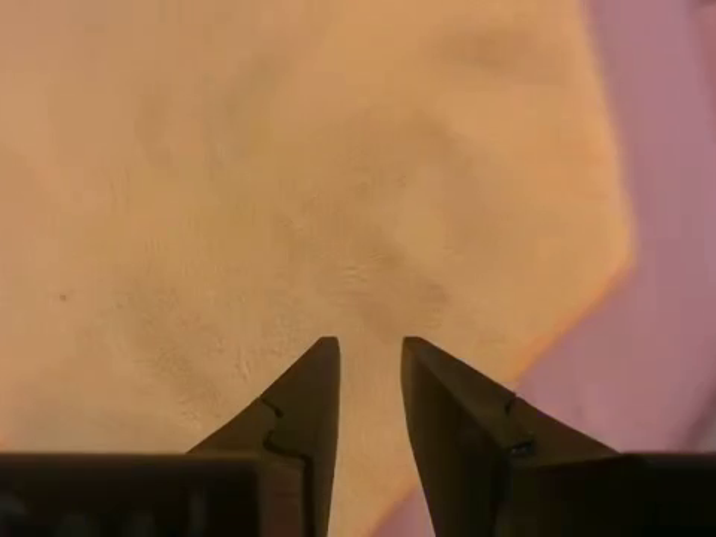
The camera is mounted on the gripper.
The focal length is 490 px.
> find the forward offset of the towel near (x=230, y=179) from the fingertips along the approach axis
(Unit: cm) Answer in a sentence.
Along the gripper's pointing direction, the towel near (x=230, y=179) lies ahead of the fingertips by 9.0 cm.
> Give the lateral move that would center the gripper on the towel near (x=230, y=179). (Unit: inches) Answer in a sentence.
Centering the tool tip on the towel near (x=230, y=179) calls for a sideways translation of 1.8 in left.
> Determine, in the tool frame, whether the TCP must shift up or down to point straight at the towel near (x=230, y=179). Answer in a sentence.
For pointing at the towel near (x=230, y=179), the required vertical shift in the gripper frame is up.
